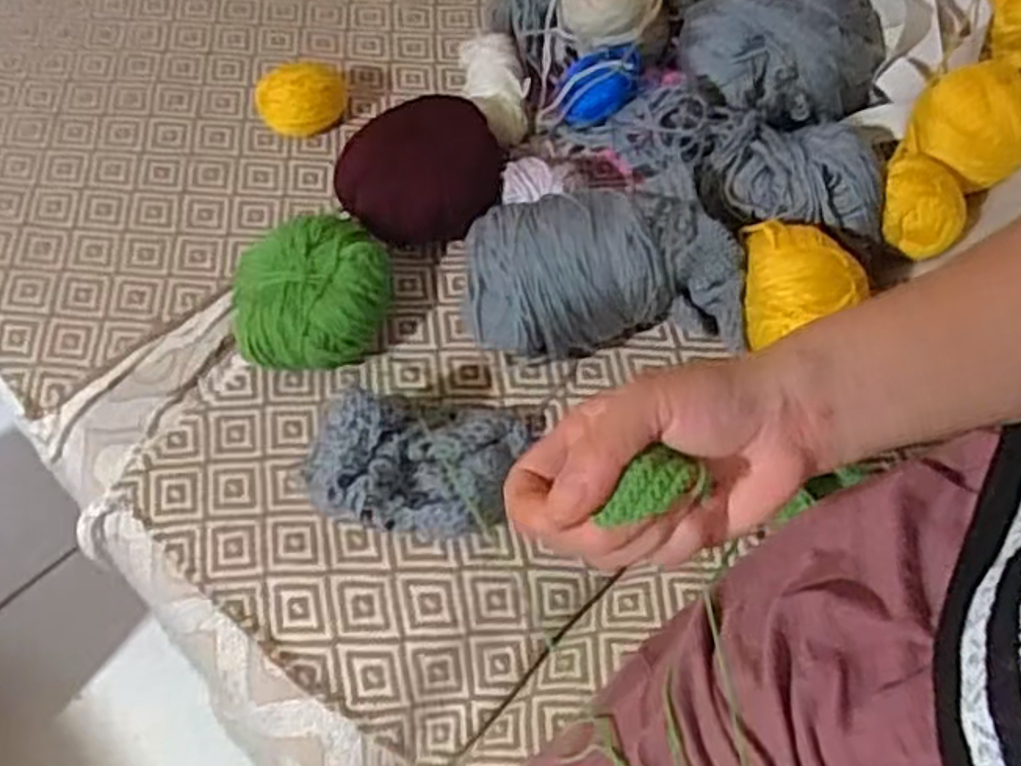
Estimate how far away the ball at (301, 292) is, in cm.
58.1
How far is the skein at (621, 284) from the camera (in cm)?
57.1
